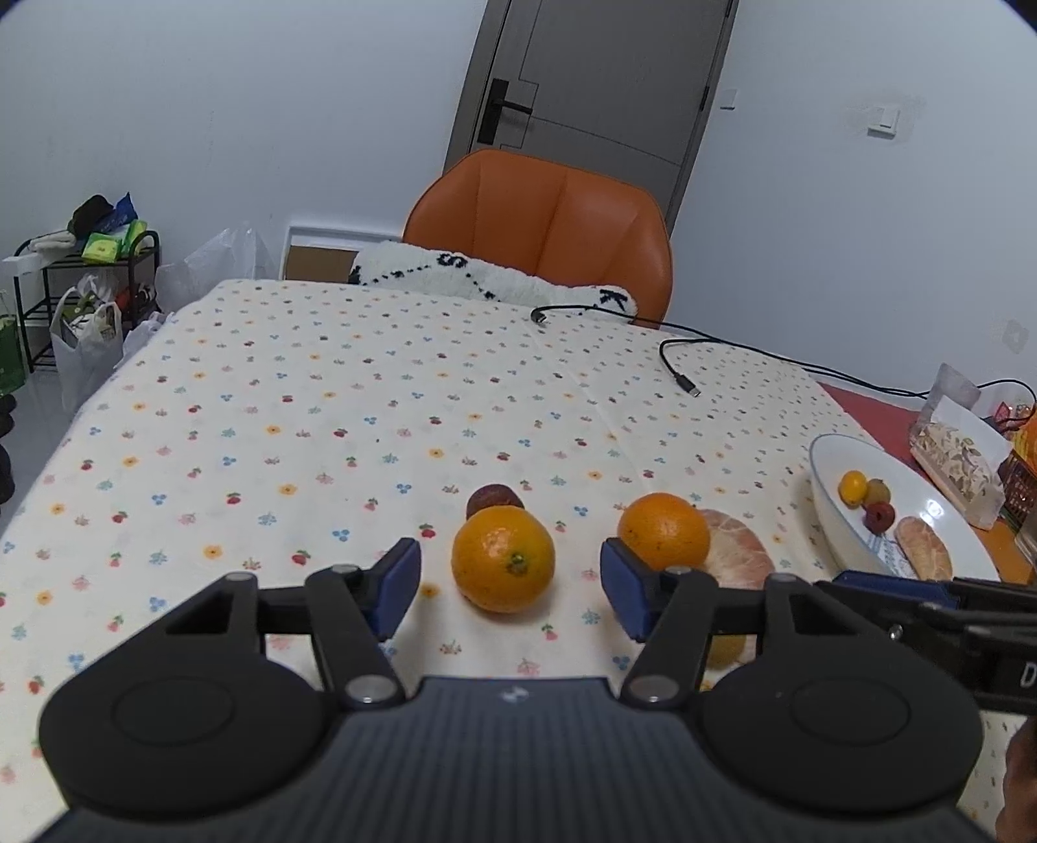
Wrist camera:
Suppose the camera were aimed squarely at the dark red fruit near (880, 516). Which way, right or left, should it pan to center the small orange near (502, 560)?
Left
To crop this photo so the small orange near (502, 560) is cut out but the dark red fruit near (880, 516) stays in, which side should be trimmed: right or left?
Left
